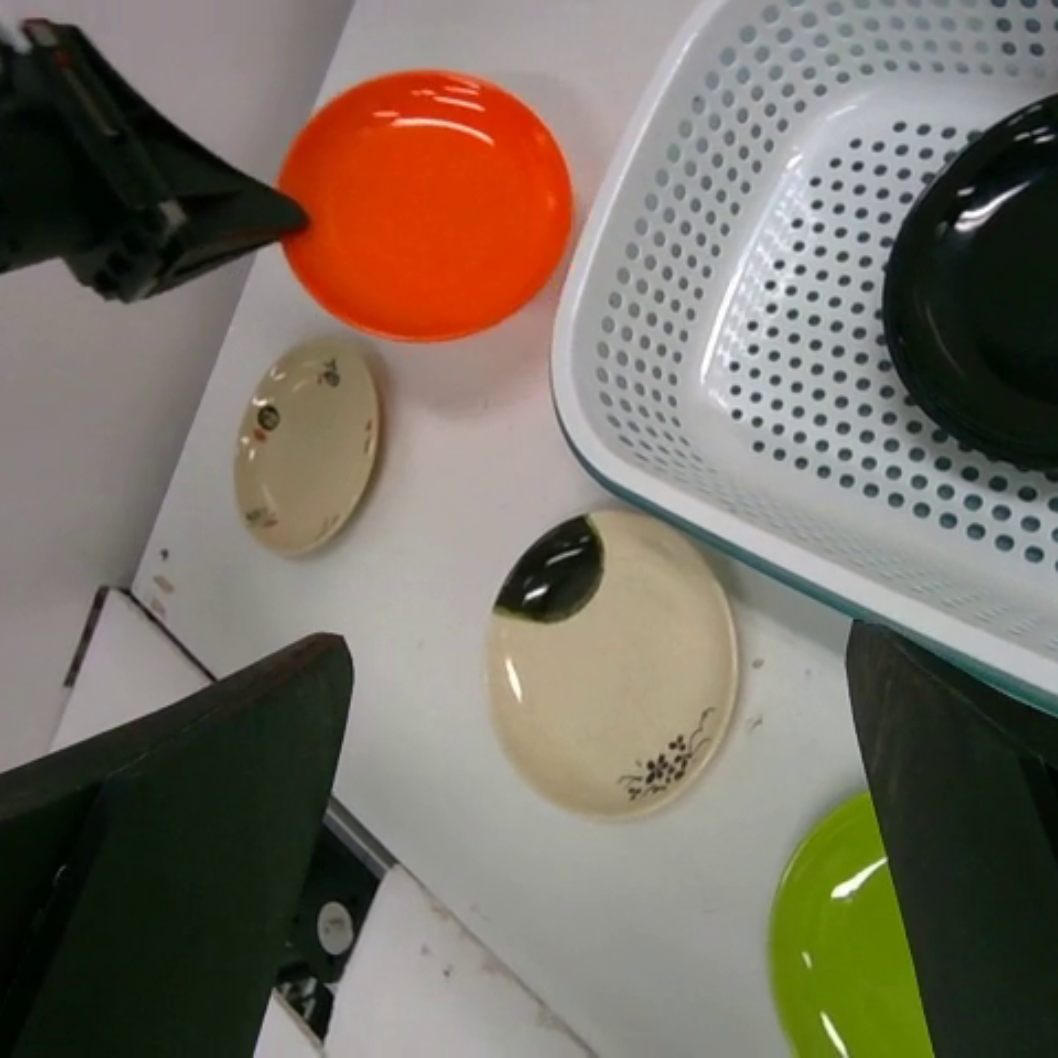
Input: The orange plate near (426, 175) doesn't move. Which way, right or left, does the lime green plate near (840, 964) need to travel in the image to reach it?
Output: Left.
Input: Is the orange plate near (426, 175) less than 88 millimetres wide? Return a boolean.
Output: False
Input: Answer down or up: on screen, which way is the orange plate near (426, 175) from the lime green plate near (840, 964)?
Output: Up.
